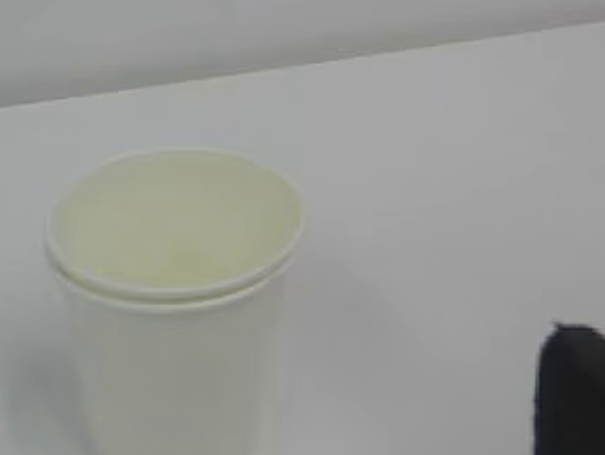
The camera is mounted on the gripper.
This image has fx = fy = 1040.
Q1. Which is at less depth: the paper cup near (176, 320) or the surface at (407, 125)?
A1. paper cup near (176, 320)

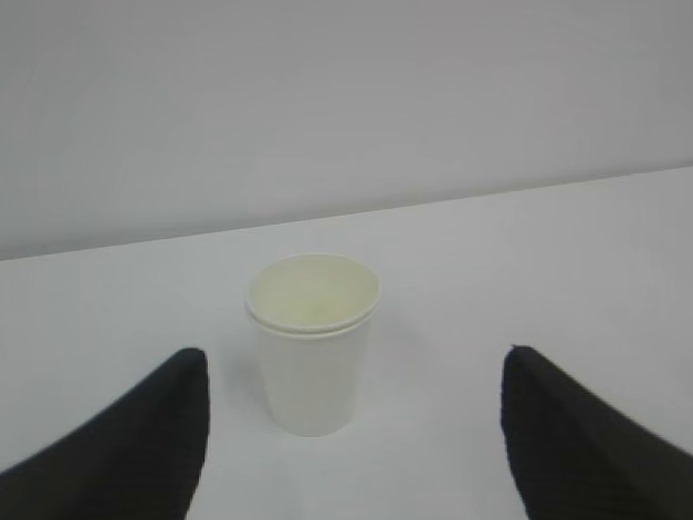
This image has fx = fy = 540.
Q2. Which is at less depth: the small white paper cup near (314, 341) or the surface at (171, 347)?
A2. small white paper cup near (314, 341)

